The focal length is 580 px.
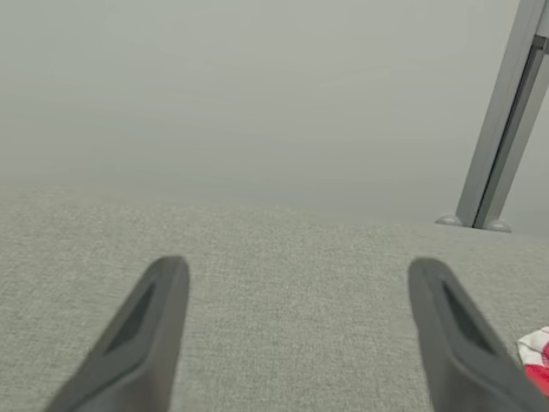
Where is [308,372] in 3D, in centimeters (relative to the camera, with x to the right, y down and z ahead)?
(1.7, 8.3, 28.3)

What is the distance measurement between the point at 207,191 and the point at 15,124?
254 mm

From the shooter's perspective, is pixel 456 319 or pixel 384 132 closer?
pixel 456 319

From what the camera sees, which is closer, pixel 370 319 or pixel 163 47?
pixel 370 319

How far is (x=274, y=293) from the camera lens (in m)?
0.344

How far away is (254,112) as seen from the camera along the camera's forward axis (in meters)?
0.733

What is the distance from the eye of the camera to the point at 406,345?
30.8 centimetres

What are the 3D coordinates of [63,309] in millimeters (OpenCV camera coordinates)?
(-112, 56, 313)

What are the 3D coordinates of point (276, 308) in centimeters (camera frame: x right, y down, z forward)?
(0.1, 5.9, 33.0)

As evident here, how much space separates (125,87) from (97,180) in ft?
0.439

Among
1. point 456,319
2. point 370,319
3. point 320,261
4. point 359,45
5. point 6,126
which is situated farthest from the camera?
point 6,126

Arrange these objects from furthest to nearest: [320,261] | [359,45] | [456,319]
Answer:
[359,45] > [320,261] > [456,319]

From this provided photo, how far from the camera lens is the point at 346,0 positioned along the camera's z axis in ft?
2.194

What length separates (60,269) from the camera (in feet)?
1.152

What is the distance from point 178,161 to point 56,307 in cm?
46.8

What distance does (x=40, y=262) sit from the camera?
14.07 inches

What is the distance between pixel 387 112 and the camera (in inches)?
28.36

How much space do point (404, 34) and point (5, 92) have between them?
493 millimetres

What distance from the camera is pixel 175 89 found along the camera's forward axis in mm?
729

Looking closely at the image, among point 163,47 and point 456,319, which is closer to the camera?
point 456,319

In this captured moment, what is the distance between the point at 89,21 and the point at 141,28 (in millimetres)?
61

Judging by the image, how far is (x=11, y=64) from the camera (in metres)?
0.729

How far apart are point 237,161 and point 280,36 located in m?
0.168
